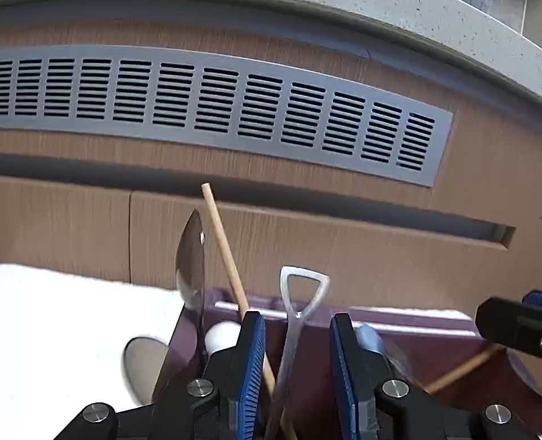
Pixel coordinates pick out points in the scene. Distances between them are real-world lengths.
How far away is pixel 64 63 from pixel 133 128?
95mm

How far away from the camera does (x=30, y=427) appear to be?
0.154 m

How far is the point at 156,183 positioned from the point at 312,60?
0.178 m

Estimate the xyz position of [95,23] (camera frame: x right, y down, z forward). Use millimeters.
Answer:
(-155, -171, 238)

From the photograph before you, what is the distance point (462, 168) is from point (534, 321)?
0.859 feet

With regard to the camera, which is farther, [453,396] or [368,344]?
[453,396]

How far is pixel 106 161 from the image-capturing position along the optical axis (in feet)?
0.940

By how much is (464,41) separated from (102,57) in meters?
0.319

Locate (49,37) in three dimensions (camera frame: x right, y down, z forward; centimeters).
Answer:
(-20.5, -16.7, 23.5)

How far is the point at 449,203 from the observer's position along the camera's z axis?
33.3cm

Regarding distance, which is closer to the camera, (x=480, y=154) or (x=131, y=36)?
(x=131, y=36)

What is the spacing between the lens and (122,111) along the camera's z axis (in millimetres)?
271

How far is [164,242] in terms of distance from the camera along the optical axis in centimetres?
32.4

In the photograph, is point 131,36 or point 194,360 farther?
point 131,36

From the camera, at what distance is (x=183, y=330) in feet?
0.476

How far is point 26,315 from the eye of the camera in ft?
0.798

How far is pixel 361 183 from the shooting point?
0.316m
